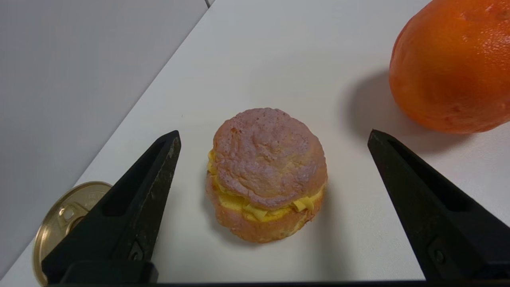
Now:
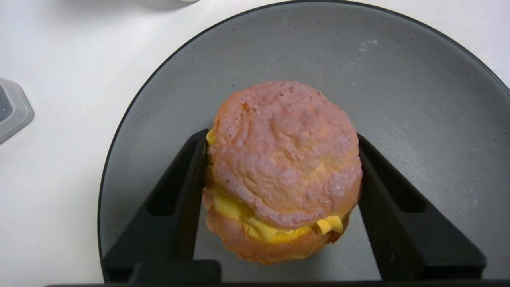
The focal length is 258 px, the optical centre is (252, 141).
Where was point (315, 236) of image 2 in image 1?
on the gripper
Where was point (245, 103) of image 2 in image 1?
moved
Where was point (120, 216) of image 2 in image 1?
out of view
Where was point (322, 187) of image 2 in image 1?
moved
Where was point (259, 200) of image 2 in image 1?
moved
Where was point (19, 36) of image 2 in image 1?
out of view
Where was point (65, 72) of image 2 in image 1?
out of view
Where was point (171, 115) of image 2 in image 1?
out of view
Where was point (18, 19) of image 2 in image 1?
out of view
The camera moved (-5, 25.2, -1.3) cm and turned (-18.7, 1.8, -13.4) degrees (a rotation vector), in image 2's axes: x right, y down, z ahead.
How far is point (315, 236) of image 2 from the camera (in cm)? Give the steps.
Same point in image 1: it moves with the camera, so can't triangulate
Depth: about 9.4 cm
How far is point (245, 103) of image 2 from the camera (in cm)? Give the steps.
Same point in image 1: it moved, so can't triangulate
Depth: about 10.6 cm
